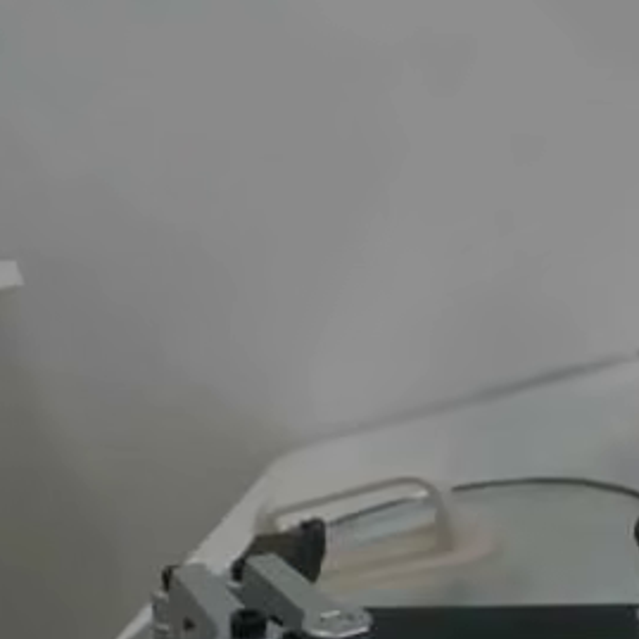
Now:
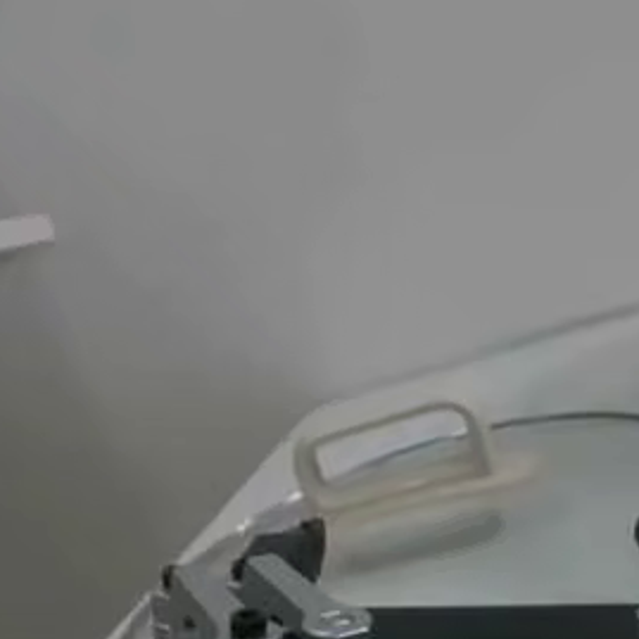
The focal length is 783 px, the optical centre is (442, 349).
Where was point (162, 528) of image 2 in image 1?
[124, 574]
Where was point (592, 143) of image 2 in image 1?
[569, 200]
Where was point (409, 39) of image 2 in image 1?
[390, 91]
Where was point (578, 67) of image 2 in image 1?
[557, 125]
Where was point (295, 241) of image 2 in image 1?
[270, 287]
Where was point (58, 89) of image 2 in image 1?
[34, 127]
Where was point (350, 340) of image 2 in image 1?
[322, 389]
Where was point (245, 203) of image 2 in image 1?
[220, 247]
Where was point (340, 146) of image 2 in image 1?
[318, 194]
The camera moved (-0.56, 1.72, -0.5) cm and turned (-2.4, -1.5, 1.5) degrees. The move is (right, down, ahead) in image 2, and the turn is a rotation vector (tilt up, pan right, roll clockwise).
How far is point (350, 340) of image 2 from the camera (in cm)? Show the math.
In image 1: (322, 389)
Lens distortion: small
Corrected for the turn = (322, 389) rotated by (2.4, 1.5, -1.5) degrees = (344, 359)
Shift in y = 359 - 340 = 19 px
Pixels from centre = 359 - 349 = 10 px
Depth = (focal length * move down - pixels from centre * move ahead) / shift = (783 * 1.72 - 10 * (-0.5)) / 19 = (1346.76 - (-5)) / 19 = 1351.76 / 19 = 71.1 cm
